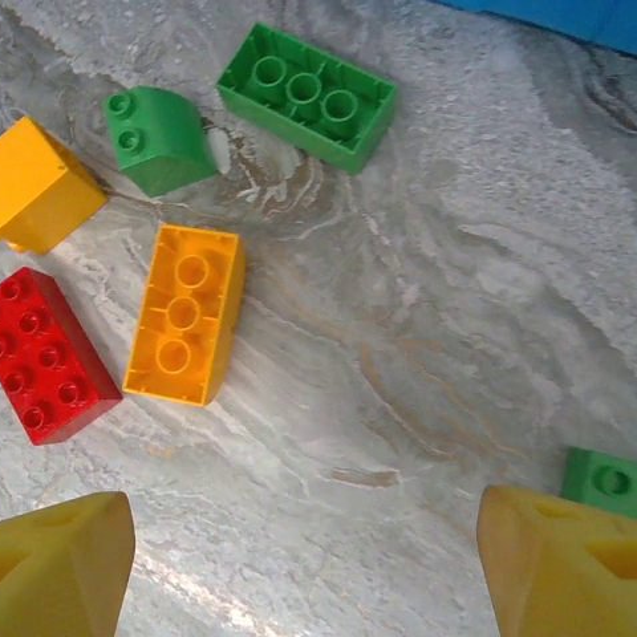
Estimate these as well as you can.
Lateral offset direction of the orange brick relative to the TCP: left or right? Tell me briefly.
Left, as far as I can tell.
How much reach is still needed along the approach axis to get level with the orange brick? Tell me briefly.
Still 107 millimeters.
